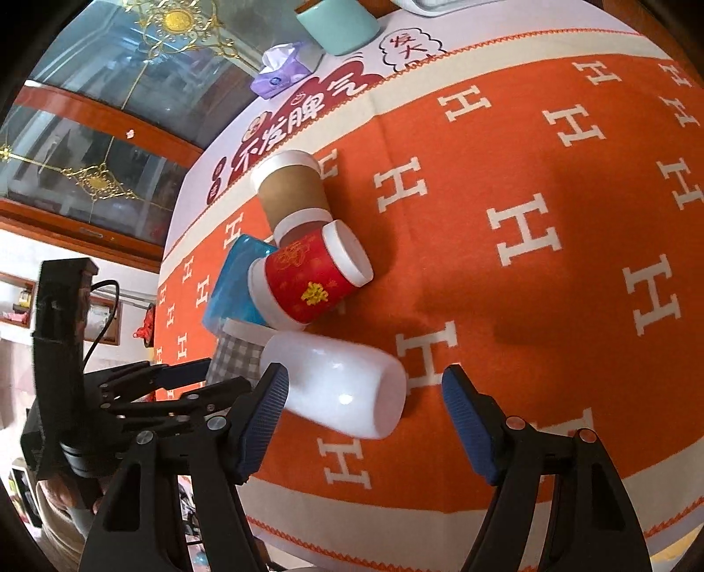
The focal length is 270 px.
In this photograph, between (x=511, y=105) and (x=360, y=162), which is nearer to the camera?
(x=511, y=105)

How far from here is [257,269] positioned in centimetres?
20.0

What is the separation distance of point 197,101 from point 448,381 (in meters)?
0.850

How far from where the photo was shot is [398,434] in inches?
7.36

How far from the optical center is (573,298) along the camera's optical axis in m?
0.138

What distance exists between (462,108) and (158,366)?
363 mm

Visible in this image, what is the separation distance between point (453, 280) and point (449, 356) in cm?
5.4

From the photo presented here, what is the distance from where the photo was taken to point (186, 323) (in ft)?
1.375

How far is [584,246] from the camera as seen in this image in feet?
0.449

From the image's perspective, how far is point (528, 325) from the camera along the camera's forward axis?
153mm

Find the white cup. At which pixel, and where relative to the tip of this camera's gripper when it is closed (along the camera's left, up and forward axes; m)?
(343, 382), offset (0.013, -0.011, 0.025)

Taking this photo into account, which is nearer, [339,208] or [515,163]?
[515,163]

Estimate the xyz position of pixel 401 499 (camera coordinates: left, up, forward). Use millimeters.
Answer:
(-30, -158, 173)

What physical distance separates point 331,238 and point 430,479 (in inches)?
7.52

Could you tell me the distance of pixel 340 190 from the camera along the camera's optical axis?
262mm

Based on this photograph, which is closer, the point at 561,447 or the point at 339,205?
the point at 561,447

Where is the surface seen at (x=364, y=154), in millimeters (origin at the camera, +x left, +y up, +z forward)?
(-1, 156, 255)

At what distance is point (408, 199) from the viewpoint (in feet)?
0.714
